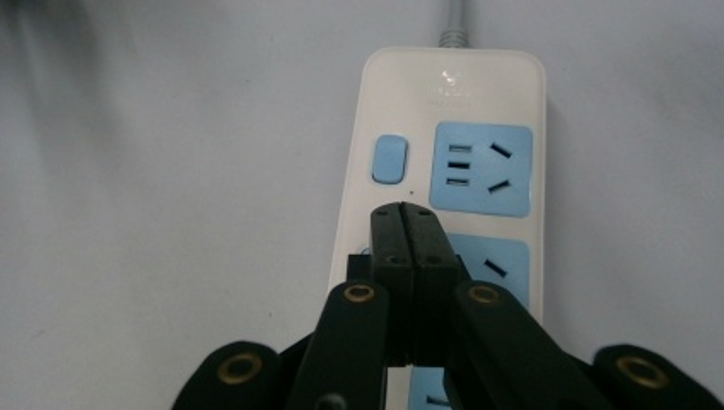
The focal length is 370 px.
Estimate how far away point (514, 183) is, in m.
0.128
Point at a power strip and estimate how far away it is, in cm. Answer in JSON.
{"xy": [448, 147], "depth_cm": 13.5}
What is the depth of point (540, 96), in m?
0.135
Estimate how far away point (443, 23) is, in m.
0.184
